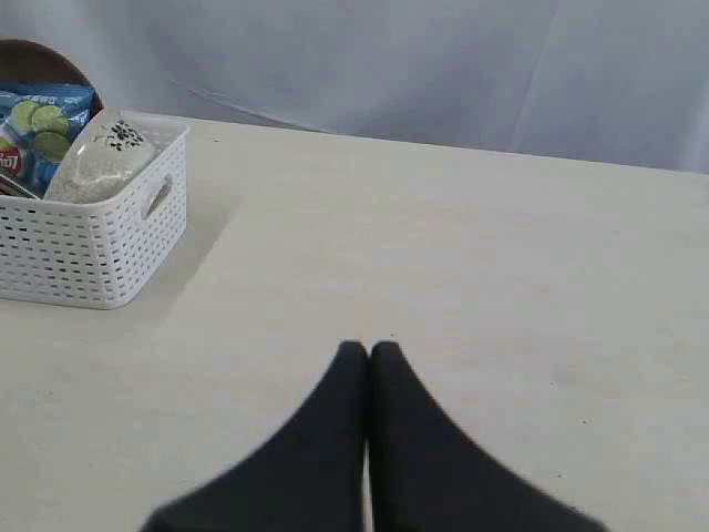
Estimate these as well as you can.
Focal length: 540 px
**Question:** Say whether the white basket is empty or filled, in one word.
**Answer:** Filled

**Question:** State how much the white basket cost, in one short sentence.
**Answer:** The photo can't show how much the basket cost.

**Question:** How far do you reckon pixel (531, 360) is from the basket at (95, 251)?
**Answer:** 30.1 cm.

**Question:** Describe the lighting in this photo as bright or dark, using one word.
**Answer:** Bright

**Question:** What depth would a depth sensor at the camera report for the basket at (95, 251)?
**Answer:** 36.2 cm.

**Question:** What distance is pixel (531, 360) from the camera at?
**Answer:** 37.5 cm.

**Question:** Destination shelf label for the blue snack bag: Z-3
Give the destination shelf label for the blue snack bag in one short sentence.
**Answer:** The blue snack bag's destination shelf label is Z-3.

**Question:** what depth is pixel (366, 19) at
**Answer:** 83.2 cm.

